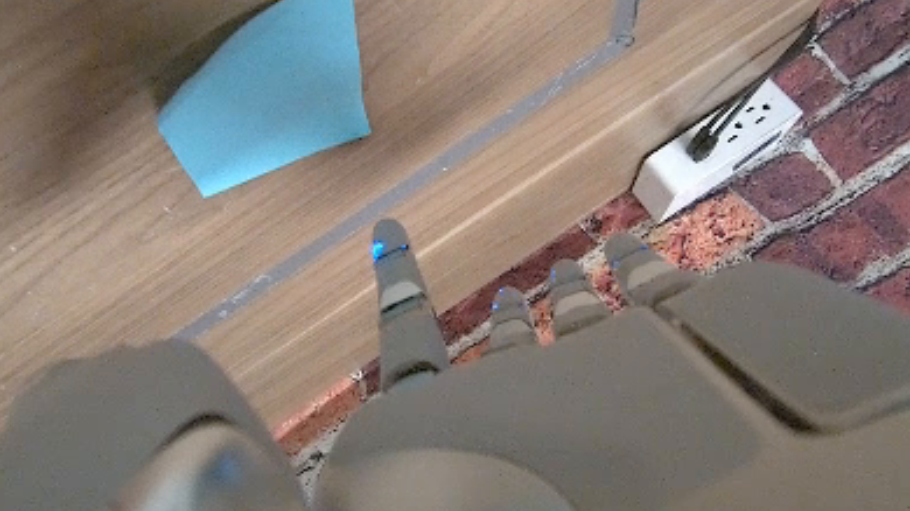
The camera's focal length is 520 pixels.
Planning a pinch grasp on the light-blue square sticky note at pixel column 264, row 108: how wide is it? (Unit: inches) 3.1 inches
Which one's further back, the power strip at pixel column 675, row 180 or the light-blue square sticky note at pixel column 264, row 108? The power strip
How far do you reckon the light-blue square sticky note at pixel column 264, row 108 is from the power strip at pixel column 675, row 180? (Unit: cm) 43.3 centimeters
